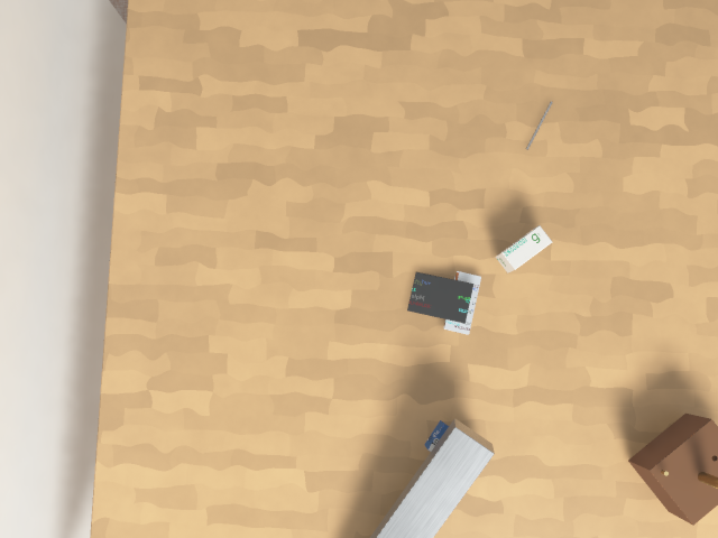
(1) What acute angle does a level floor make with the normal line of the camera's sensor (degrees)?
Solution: 84°.
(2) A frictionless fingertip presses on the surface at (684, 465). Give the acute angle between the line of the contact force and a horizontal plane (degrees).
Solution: 90°.
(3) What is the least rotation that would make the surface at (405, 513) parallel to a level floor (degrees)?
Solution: 13°.
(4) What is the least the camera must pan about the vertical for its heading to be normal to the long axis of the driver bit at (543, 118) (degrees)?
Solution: 62°.
